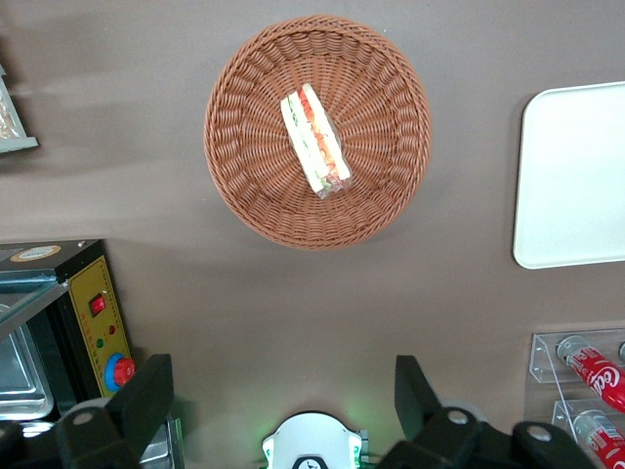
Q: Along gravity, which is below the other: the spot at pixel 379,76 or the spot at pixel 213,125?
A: It's the spot at pixel 379,76.
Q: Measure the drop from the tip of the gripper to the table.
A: The tips are 16.5 inches up.
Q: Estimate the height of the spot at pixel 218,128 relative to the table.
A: Its height is 1.8 inches.
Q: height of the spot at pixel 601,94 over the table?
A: It's 0.0 inches up.
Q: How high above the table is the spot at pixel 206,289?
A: It's 0.0 inches up.
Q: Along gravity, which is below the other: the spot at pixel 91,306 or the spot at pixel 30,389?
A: It's the spot at pixel 91,306.
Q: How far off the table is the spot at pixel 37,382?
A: It's 5.2 inches up.
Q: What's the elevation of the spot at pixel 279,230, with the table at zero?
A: It's 1.8 inches up.
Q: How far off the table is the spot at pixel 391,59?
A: It's 2.4 inches up.
